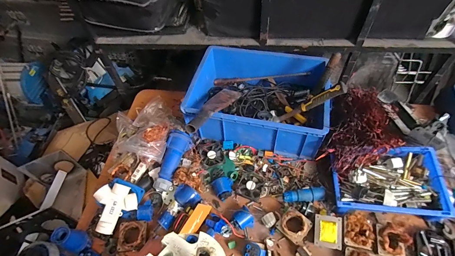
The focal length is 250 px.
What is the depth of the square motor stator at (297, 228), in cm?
75.6
